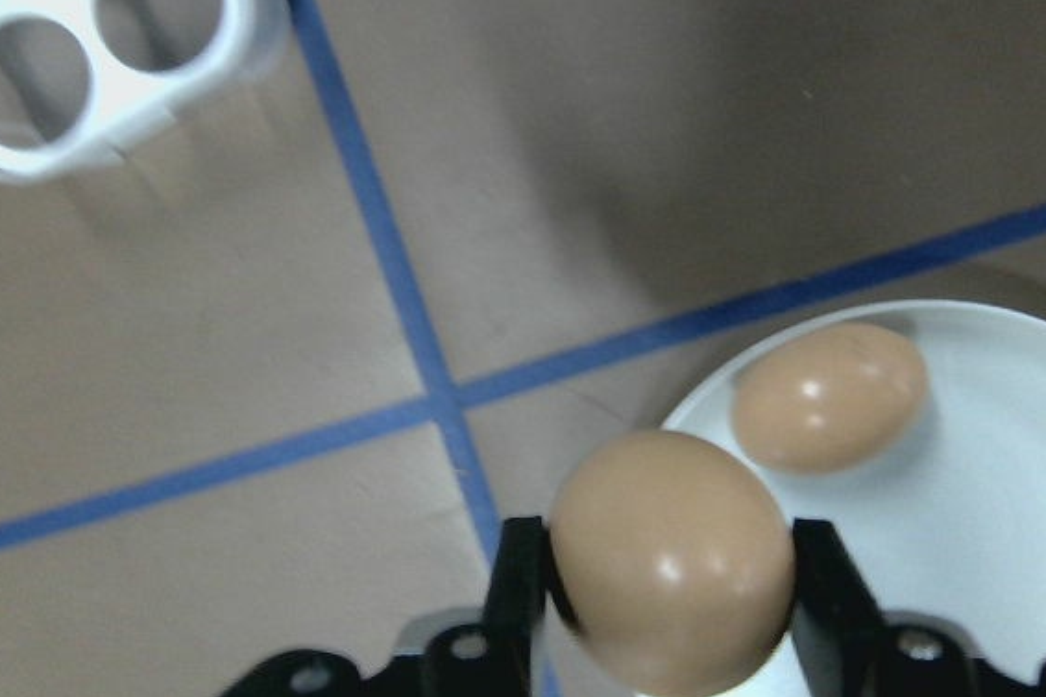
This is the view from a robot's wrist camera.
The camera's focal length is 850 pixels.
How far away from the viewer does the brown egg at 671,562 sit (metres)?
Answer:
Roughly 0.132 metres
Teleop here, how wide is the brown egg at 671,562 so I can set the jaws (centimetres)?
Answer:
Roughly 4.0 centimetres
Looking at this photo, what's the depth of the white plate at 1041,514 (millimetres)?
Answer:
Roughly 278 millimetres
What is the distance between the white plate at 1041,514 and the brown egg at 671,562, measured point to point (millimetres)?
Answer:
Roughly 200 millimetres
